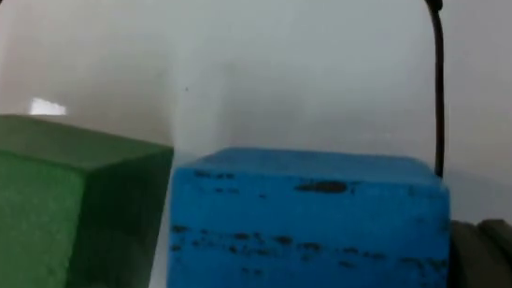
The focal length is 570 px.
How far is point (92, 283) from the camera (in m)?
0.124
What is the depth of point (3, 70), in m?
0.175
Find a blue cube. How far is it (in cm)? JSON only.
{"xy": [307, 237], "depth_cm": 10.0}
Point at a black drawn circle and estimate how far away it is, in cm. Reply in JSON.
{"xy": [437, 83], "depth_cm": 15.1}
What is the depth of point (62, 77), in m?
0.171
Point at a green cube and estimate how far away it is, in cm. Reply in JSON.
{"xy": [41, 214], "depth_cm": 11.5}
